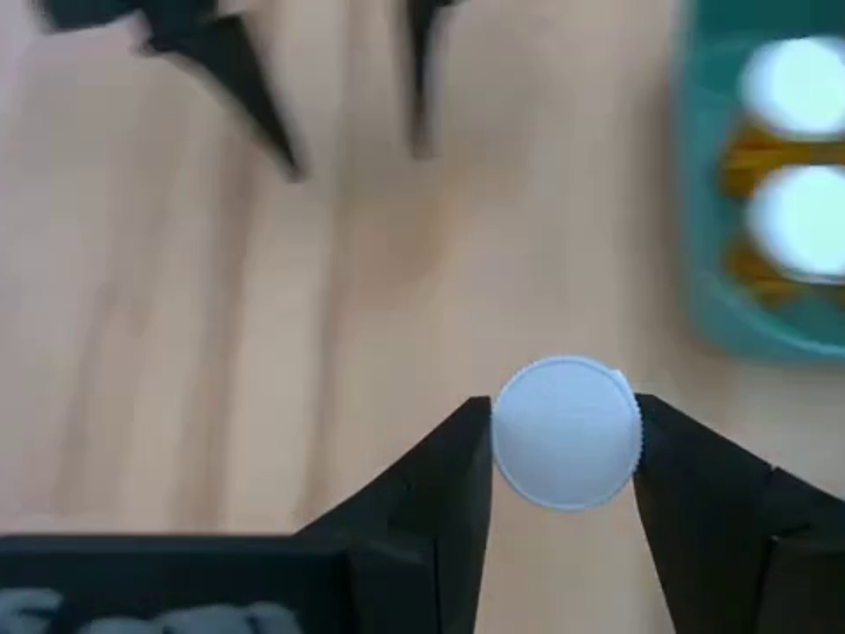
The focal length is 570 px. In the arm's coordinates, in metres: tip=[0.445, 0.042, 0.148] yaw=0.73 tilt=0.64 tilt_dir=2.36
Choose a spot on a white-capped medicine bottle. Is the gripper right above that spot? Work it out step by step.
White-capped medicine bottle: pixel (565, 432)
Going straight down, the gripper lands at: (557, 416)
Gap right in the image ≈ 0.001 m
Gap up in the image ≈ -0.003 m
Image right, in the arm's axes = (cos(yaw), sin(yaw)) = (cos(0.73), sin(0.73)) = (0.745, 0.667)
Image up, in the arm's axes = (-sin(yaw), cos(yaw)) = (-0.667, 0.745)
Move = gap right × image right + gap up × image up = 0.001 × (0.745, 0.667) + (-0.003) × (-0.667, 0.745) = (0.003, -0.002) m
Goal = tip + move = (0.445, 0.042) + (0.003, -0.002) = (0.448, 0.040) m
Distance to move = √(0.003² + (-0.002)²) = 0.004 m
Lined up (within 0.02 m)? 0.004 < 0.02, so yes
